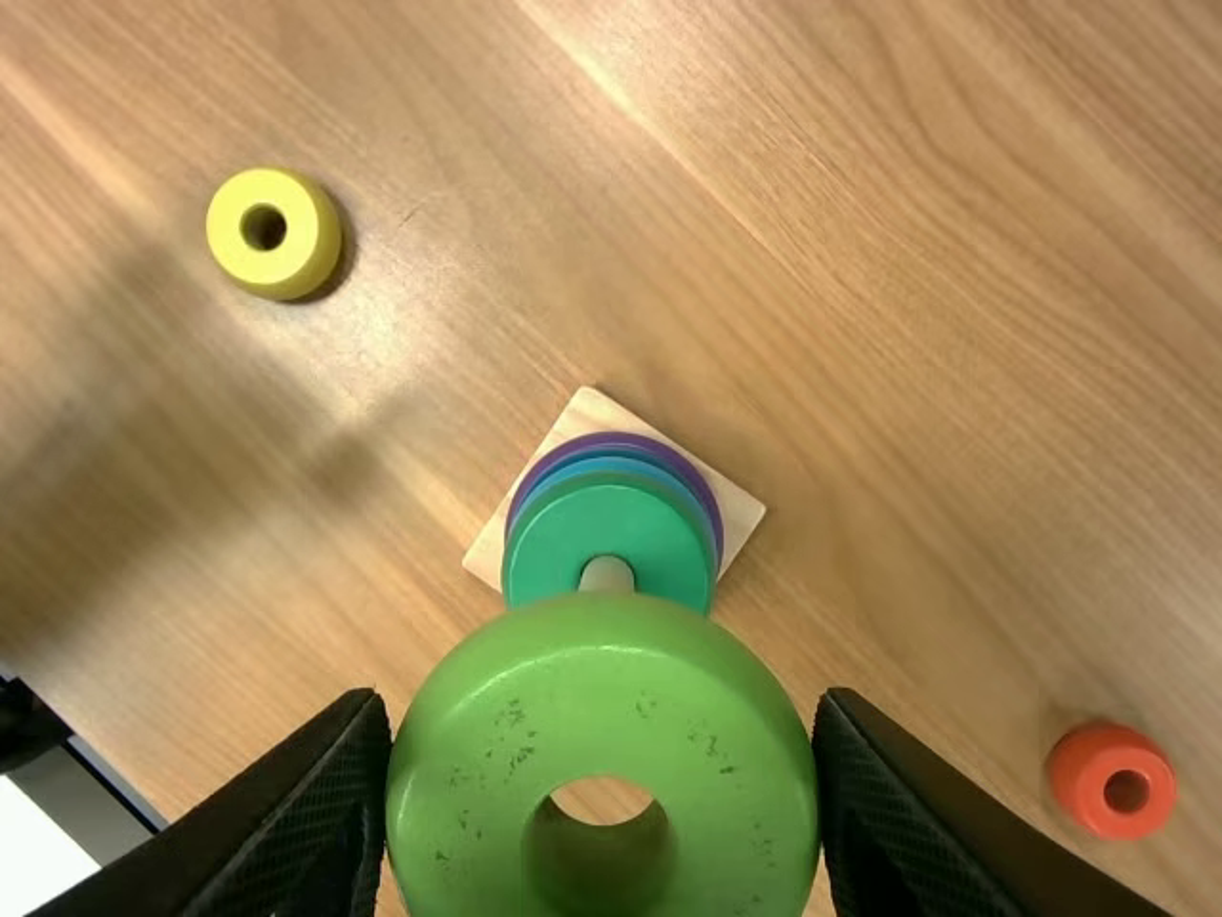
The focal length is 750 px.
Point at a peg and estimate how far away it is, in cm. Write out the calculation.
Location: (606, 572)
Edges: (584, 572), (633, 575)
Apparent size = sqrt((633 - 584)**2 + (575 - 572)**2) = 49 px
Real size ~ 1.4 cm
Depth = focal length * real size / apparent size = 750 * 1.4 / 49 = 21.4 cm
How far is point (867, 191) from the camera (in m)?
0.286
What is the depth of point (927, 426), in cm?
29.2
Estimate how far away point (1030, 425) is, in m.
0.291
